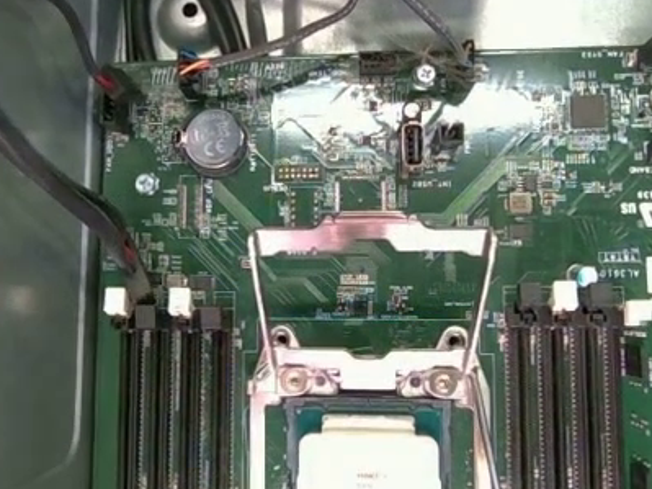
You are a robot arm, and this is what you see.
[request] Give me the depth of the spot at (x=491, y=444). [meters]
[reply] 0.198 m.
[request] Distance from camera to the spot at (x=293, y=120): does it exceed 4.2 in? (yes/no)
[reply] Yes.
